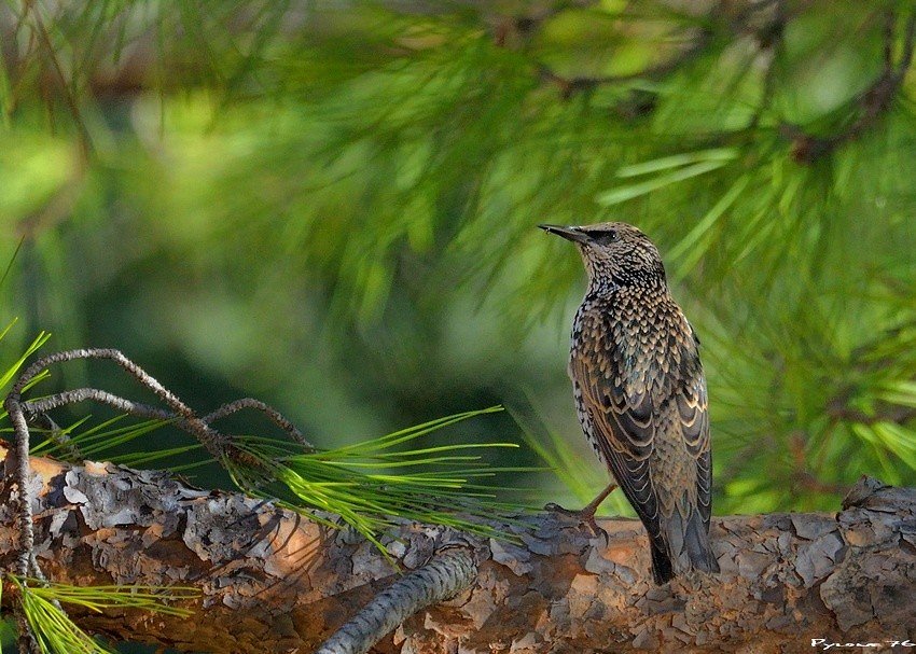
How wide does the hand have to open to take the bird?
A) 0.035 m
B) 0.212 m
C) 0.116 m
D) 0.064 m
D)
